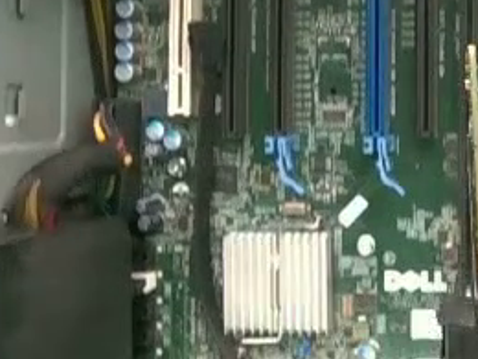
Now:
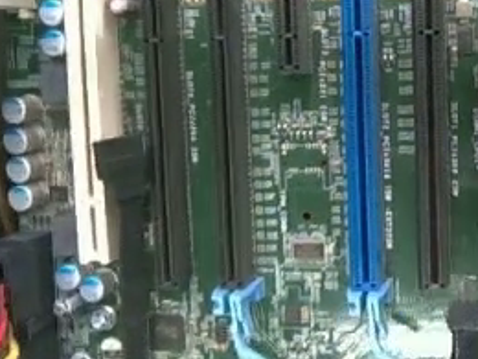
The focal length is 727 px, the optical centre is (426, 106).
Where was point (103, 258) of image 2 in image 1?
[186, 112]
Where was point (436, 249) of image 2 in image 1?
[427, 113]
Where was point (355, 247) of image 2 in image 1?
[370, 107]
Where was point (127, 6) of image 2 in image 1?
out of view
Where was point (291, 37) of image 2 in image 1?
out of view
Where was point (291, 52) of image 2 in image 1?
out of view
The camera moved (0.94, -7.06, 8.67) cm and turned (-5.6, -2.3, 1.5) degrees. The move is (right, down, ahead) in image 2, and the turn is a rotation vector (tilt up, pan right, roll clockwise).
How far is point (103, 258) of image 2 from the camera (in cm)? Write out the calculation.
Match in image 1: (186, 112)
Lens distortion: small
With the camera's turn undone = (186, 112) rotated by (5.6, 2.3, -1.5) degrees = (216, 47)
Shift in y = 47 - 258 = -211 px
Pixels from centre = 47 - 106 = -59 px
Depth = (focal length * move down - pixels from centre * move ahead) / shift = (727 * (-7.06) - (-59) * 8.67) / (-211) = (-5132.62 - (-511.53)) / (-211) = -4621.09 / (-211) = 21.9 cm
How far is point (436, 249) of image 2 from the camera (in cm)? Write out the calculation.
Match in image 1: (427, 113)
Lens distortion: small
With the camera's turn undone = (427, 113) rotated by (5.6, 2.3, -1.5) degrees = (456, 41)
Shift in y = 41 - 249 = -208 px
Pixels from centre = 41 - 106 = -65 px
Depth = (focal length * move down - pixels from centre * move ahead) / shift = (727 * (-7.06) - (-65) * 8.67) / (-208) = (-5132.62 - (-563.55)) / (-208) = -4569.07 / (-208) = 22.0 cm
